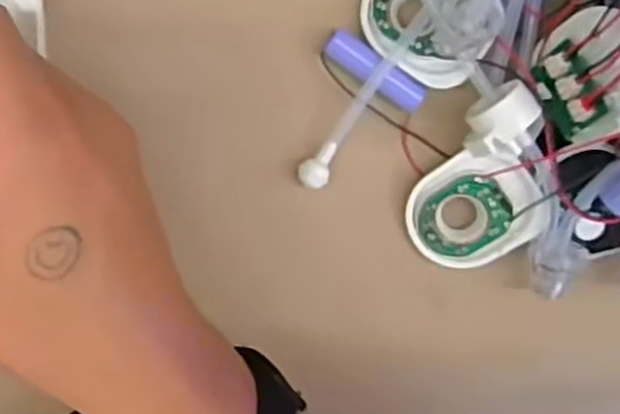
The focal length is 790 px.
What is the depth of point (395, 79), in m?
0.344
